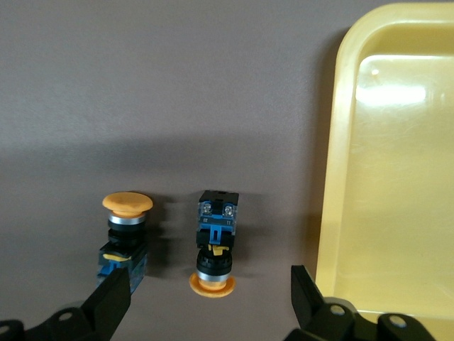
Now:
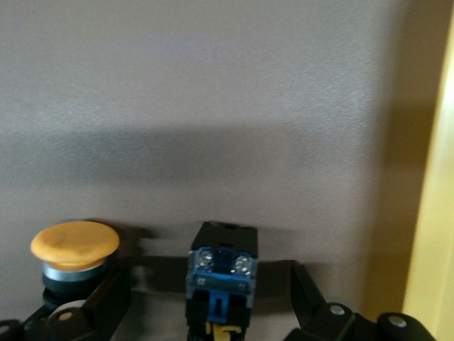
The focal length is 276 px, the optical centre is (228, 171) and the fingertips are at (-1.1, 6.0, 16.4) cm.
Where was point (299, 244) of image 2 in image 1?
[265, 203]
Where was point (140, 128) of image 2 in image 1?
[164, 132]
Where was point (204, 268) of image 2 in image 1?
[206, 213]
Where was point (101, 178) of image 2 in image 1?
[140, 164]
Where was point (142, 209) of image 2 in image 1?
[165, 184]
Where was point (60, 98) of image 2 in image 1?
[113, 114]
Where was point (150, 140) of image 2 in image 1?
[171, 139]
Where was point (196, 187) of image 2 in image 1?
[200, 169]
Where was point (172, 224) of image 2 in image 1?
[185, 193]
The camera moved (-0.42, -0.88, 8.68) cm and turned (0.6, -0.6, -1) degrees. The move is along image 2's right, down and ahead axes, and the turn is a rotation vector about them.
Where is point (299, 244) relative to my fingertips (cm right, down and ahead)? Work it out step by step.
Match in image 1: (265, 203)
Lens distortion: small
Without the rotation = (265, 203) rotated by (-0.6, 0.6, 1) degrees = (267, 207)
Disparity in y = 207 - 244 = -37 px
Pixels from centre = 207 - 171 = 36 px
Depth = (focal length * move down - pixels from centre * move ahead) / disparity = (276 * (-0.88) - 36 * 8.68) / (-37) = (-242.88 - 312.48) / (-37) = -555.36 / (-37) = 15.0 cm
Right of the camera = (x - centre x) * depth / focal length = (299 - 228) * 15.0 / 276 = 3.9 cm
Down from the camera = (y - centre y) * depth / focal length = (244 - 171) * 15.0 / 276 = 4.0 cm
Offset = (right, down, depth) - fingertips = (3.9, 4.0, 15.0) - (-1.1, 6.0, 16.4) = (5.0, -2.0, -1.4) cm
Between the fingers? no
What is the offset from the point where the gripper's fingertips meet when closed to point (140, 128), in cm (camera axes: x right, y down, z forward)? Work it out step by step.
Match in image 1: (164, 132)
Lens distortion: small
Without the rotation = (164, 132) rotated by (-0.6, 0.6, 1) degrees = (168, 134)
Disparity in x = 168 - 140 = 28 px
Pixels from centre = 168 - 228 = -60 px
Depth = (focal length * move right - pixels from centre * move ahead) / disparity = (276 * (-0.42) - (-60) * 8.68) / 28 = (-115.92 - (-520.8)) / 28 = 404.88 / 28 = 14.5 cm
Right of the camera = (x - centre x) * depth / focal length = (140 - 228) * 14.5 / 276 = -4.6 cm
Down from the camera = (y - centre y) * depth / focal length = (128 - 171) * 14.5 / 276 = -2.3 cm
Offset = (right, down, depth) - fingertips = (-4.6, -2.3, 14.5) - (-1.1, 6.0, 16.4) = (-3.5, -8.3, -1.9) cm
Between the fingers? no
